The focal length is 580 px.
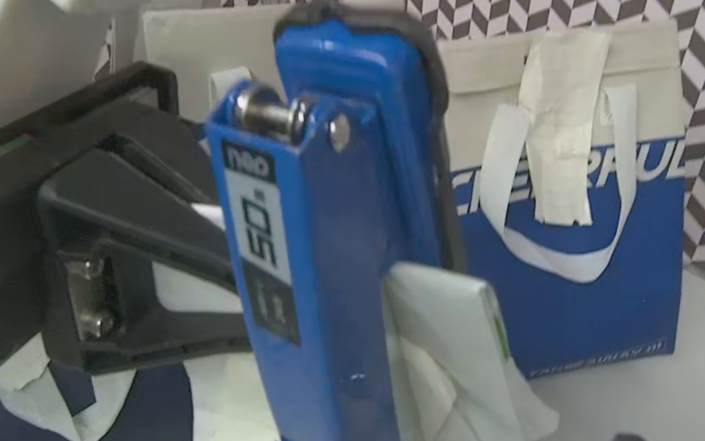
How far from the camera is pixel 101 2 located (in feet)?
0.422

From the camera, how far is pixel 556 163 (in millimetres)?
423

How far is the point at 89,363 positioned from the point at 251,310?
3.15 inches

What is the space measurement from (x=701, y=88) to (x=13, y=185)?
571mm

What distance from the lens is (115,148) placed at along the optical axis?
17.1cm

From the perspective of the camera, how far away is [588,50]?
39.9 cm

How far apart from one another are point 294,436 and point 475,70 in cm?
30.8

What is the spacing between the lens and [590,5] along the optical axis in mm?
552

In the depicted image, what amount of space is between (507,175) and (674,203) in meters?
0.148

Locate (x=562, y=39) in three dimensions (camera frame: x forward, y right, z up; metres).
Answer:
(0.392, 0.152, 0.121)

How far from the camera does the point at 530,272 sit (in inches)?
17.58

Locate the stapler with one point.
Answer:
(326, 284)

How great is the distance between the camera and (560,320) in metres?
0.474

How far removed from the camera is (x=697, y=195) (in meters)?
0.569

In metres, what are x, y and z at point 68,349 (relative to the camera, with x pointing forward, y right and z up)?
(0.179, -0.083, -0.034)
